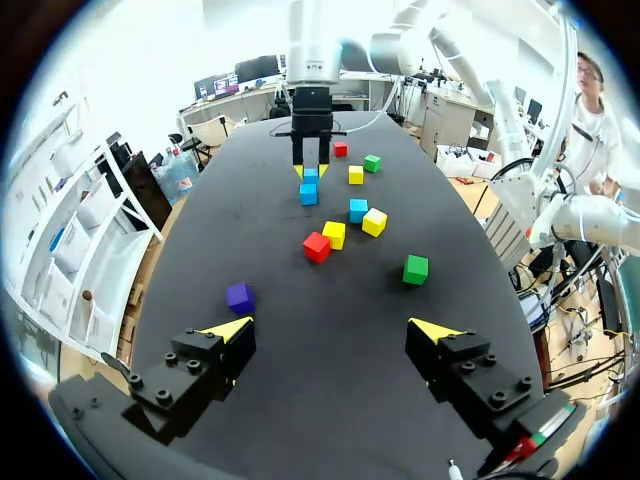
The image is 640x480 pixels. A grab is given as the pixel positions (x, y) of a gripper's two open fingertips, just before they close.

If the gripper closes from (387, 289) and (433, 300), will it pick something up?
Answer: No

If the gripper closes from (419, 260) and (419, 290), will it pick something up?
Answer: Yes

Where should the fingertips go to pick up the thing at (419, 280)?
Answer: [[396, 270], [429, 276]]

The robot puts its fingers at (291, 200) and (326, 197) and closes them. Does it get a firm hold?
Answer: Yes

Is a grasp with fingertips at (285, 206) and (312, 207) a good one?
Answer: No

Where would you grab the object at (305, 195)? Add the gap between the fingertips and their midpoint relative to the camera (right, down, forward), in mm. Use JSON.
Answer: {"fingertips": [[296, 198], [322, 197]], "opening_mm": 51, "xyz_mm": [-40, -92, 408]}

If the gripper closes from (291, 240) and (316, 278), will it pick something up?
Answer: No

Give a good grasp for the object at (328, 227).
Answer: [[300, 256], [351, 235]]

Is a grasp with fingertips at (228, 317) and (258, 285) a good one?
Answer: Yes

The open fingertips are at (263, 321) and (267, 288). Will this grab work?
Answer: No

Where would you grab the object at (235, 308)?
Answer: [[227, 306], [260, 296]]

